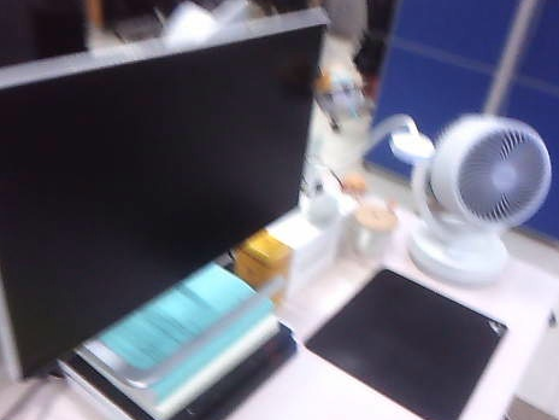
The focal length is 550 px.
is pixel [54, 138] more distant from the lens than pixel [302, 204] Nope
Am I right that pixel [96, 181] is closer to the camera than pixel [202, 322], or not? Yep
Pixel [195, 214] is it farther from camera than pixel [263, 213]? Nope
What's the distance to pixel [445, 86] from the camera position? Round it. 2.87 meters
